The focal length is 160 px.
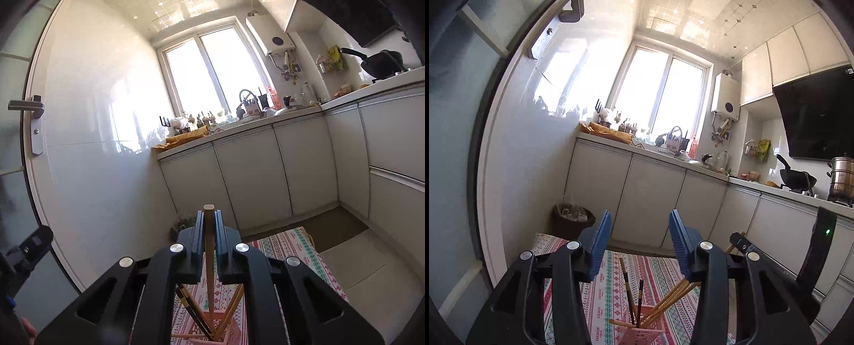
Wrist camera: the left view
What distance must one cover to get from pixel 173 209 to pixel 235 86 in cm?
135.7

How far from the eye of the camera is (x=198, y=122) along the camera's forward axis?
1562mm

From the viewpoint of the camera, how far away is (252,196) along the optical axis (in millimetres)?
1035

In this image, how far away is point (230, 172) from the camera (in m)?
1.032

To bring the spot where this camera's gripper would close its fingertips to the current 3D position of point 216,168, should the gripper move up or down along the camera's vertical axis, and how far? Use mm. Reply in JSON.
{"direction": "up", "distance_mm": 86}

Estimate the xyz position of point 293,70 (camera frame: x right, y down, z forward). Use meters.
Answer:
(0.831, -1.041, 1.214)

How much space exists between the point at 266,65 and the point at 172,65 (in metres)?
1.097

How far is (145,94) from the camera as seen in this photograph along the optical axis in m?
1.123

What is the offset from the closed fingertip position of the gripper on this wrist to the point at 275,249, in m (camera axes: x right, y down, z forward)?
(0.215, 0.206, 0.343)

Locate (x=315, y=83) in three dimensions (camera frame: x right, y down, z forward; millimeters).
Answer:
(978, -853, 1099)

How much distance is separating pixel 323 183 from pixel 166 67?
197.7cm

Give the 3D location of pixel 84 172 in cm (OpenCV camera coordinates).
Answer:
(-47.9, -1.2, 49.7)

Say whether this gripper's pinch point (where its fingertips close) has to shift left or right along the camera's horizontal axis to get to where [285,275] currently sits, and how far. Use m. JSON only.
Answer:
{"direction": "right", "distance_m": 0.033}

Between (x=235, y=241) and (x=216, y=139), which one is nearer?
(x=235, y=241)

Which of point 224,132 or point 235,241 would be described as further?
point 224,132

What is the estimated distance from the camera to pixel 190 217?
1097mm

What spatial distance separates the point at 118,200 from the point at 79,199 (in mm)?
214

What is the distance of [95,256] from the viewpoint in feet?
1.406

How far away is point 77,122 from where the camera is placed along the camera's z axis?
19.07 inches

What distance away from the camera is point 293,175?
96.3 cm

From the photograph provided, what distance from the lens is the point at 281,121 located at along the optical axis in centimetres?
91.7

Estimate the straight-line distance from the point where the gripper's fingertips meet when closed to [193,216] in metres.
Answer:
1.022

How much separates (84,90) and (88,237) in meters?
0.649

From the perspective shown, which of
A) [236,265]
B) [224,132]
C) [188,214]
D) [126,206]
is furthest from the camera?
[188,214]

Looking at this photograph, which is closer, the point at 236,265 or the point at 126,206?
the point at 236,265

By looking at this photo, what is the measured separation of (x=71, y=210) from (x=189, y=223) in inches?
29.76

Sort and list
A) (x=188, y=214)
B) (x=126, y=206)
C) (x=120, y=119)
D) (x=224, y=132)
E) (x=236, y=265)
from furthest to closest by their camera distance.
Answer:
(x=188, y=214), (x=224, y=132), (x=120, y=119), (x=126, y=206), (x=236, y=265)
